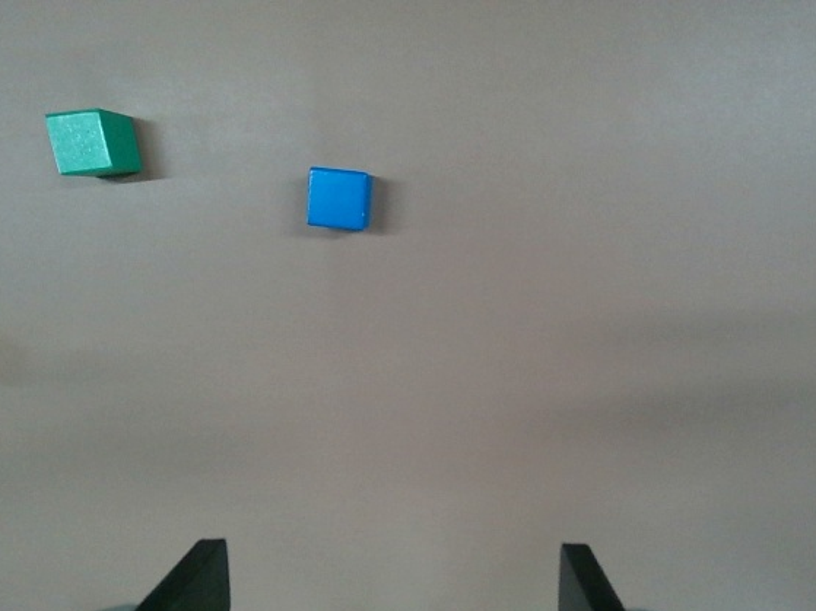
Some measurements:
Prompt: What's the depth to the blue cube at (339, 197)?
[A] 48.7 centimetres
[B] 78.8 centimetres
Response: [A] 48.7 centimetres

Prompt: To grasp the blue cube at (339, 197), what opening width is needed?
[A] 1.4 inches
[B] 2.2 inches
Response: [B] 2.2 inches

